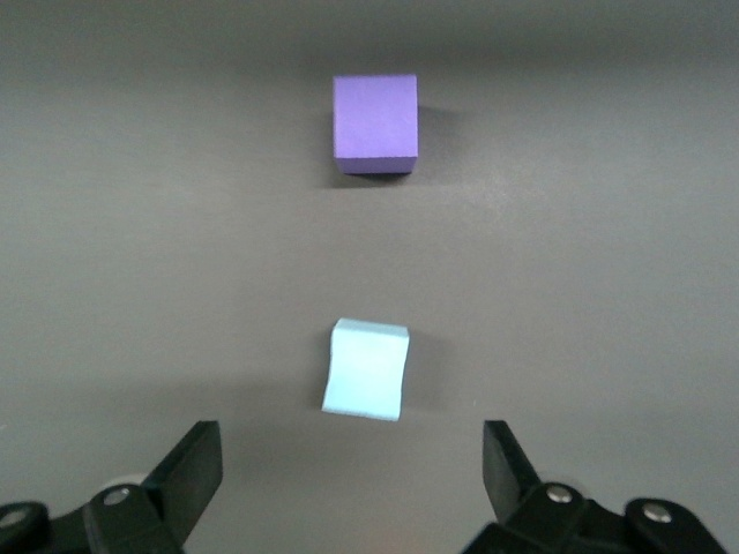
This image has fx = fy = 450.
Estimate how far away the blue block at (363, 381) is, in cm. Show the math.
Physical size ≈ 7.8 cm
Edge pixels: (359, 415), (372, 322)
Size in the image = sqrt((372 - 359)^2 + (415 - 322)^2) = 94 px
Distance from the camera = focal length * physical size / size in the image = 450 * 7.8 / 94 = 37.3 cm
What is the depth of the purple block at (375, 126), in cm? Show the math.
Physical size ≈ 7.4 cm
Edge pixels: (374, 75), (376, 173)
Size in the image = sqrt((376 - 374)^2 + (173 - 75)^2) = 98 px
Distance from the camera = focal length * physical size / size in the image = 450 * 7.4 / 98 = 34.0 cm
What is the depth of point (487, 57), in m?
0.382
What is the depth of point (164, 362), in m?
0.398
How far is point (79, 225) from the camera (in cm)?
39.5
